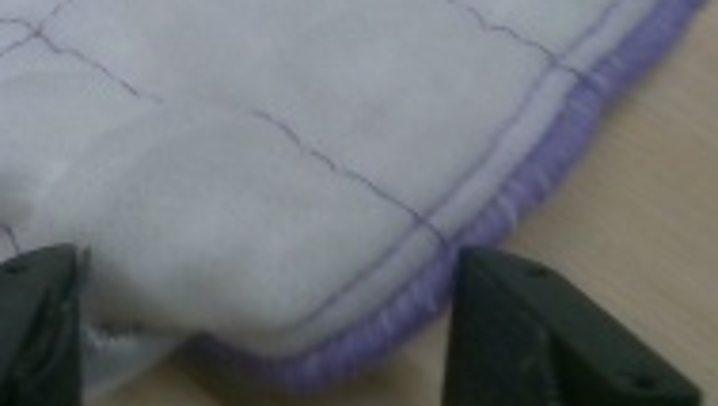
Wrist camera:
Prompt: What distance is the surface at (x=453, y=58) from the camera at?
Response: Somewhere near 5.9 inches.

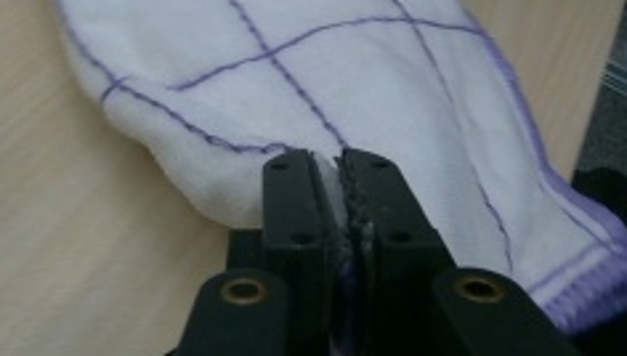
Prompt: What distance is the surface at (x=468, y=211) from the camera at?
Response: Somewhere near 4.5 inches.

